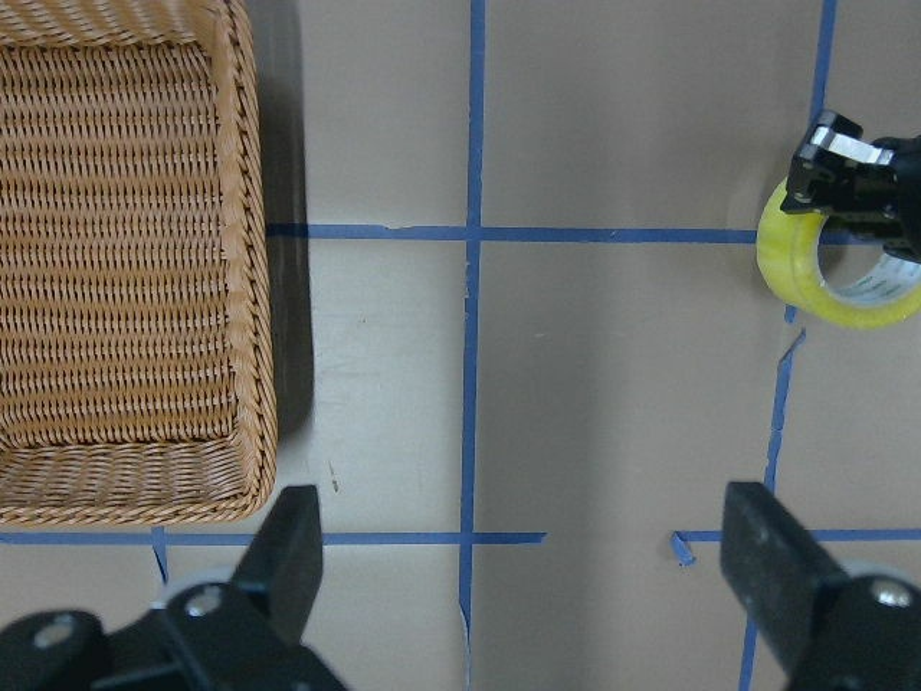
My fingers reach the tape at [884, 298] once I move 25.1 cm right, 0.9 cm up and 29.2 cm forward.
